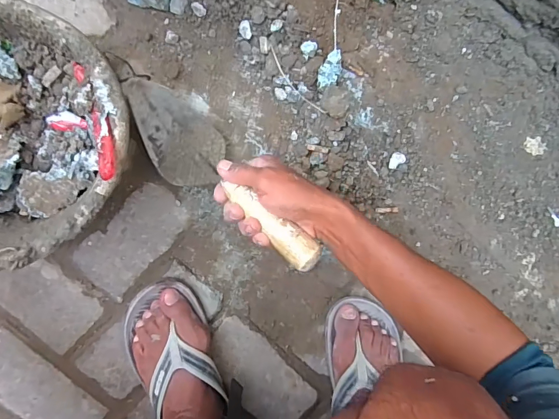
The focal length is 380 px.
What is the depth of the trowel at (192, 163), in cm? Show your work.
Opposite edges: (131, 77), (301, 271)
Real size ≈ 30.2 cm
Apparent size = √((301 - 131)² + (271 - 77)²) = 258 px
Depth = focal length × real size / apparent size = 380 × 30.2 / 258 = 44.5 cm
